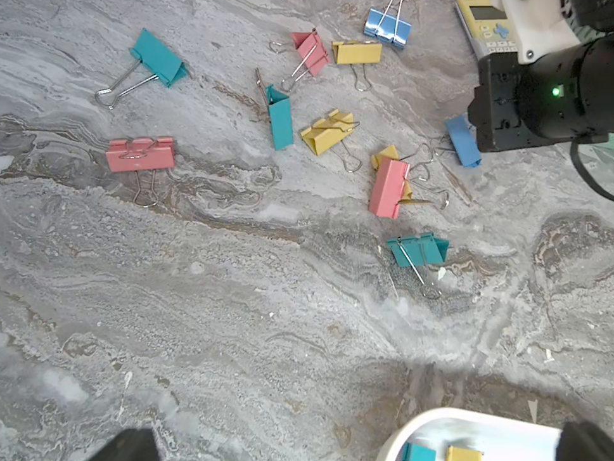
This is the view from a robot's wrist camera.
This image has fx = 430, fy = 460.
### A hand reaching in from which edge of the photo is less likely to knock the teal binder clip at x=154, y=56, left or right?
right

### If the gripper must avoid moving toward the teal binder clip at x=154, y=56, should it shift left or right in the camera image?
right

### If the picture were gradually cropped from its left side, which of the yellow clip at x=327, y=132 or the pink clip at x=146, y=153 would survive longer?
the yellow clip

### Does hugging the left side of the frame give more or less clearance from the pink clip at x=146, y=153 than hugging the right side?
less

